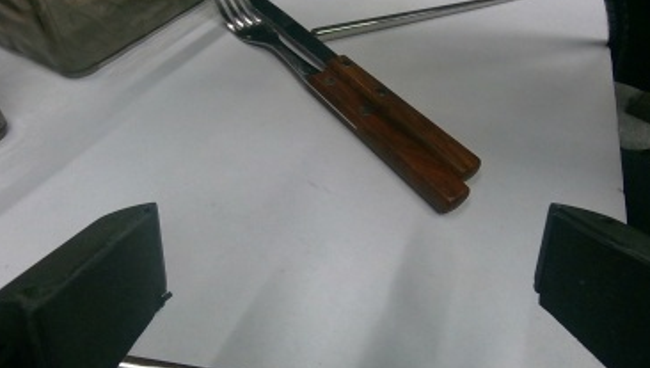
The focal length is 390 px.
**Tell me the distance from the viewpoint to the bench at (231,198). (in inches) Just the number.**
6.2

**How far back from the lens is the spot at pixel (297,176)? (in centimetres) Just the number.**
16.9

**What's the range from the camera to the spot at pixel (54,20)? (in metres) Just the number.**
0.165

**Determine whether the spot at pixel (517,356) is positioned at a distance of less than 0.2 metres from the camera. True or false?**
true

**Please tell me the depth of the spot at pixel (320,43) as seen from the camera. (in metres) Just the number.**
0.227

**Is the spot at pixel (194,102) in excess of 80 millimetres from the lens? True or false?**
true

